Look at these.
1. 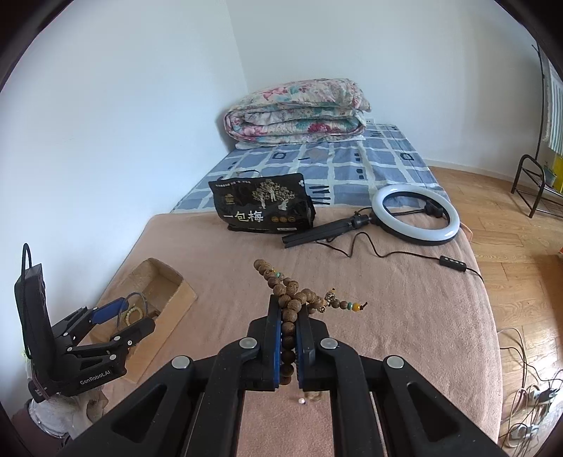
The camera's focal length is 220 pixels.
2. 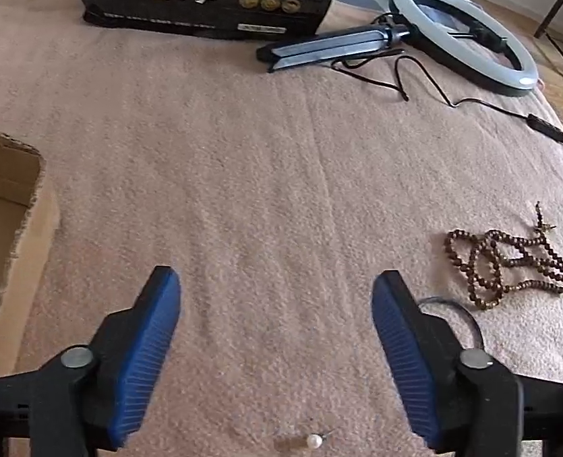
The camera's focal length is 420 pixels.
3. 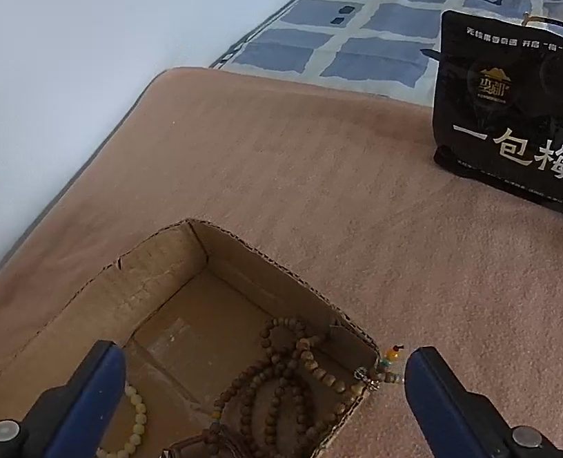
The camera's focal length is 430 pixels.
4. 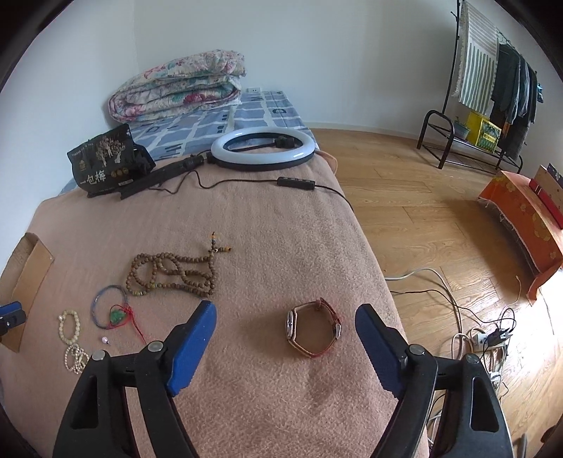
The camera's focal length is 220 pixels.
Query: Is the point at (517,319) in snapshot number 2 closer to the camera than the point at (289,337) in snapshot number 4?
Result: No.
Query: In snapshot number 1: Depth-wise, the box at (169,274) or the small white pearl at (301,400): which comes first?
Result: The small white pearl.
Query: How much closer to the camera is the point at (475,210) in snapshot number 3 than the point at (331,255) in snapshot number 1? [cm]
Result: 11.8 cm.
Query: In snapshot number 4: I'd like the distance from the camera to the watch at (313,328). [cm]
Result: Approximately 22.1 cm.
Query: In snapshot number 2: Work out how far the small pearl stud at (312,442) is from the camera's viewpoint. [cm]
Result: Approximately 21.3 cm.
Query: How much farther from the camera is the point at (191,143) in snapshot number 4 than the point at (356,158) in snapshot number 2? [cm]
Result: 24.4 cm.
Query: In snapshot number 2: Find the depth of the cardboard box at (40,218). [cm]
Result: Approximately 18.7 cm.
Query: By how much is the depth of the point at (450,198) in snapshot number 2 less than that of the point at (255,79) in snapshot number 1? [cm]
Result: 85.5 cm.
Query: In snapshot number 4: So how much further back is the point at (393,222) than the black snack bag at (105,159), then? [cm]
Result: Approximately 46.9 cm.
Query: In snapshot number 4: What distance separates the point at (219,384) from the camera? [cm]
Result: Approximately 17.8 cm.
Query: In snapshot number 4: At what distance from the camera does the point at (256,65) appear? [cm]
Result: Approximately 108.7 cm.
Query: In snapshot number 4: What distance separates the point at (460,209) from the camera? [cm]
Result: Approximately 89.7 cm.
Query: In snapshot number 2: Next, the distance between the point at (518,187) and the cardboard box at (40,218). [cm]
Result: Approximately 42.0 cm.
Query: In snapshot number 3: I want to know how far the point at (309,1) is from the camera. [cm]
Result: Approximately 70.6 cm.
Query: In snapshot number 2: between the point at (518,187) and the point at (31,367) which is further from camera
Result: The point at (518,187).
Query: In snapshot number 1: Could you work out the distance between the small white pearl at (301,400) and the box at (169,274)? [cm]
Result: Approximately 38.8 cm.
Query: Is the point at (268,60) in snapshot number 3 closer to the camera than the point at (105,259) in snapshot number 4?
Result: No.
